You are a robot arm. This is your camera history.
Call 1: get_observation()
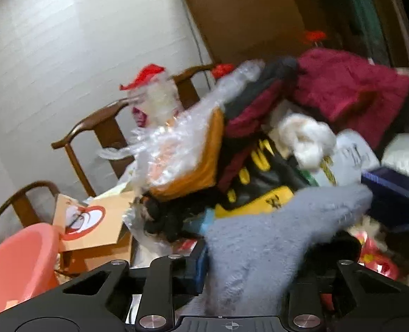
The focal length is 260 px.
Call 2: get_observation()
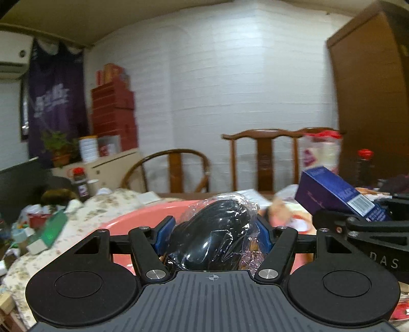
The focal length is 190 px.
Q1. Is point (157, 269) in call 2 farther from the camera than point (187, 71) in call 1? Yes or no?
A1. no

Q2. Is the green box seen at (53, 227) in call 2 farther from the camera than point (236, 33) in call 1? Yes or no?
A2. no

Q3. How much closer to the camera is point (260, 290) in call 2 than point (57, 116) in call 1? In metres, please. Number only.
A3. 1.240

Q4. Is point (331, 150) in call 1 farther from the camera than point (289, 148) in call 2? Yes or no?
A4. no

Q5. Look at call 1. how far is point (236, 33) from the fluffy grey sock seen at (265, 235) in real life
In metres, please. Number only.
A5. 1.395

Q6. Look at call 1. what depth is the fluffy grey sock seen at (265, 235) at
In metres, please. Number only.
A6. 0.105

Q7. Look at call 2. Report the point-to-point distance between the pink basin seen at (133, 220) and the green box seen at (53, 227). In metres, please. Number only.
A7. 0.258

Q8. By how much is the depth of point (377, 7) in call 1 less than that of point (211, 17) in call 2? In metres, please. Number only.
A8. 0.256

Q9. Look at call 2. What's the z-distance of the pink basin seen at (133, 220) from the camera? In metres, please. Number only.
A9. 0.384

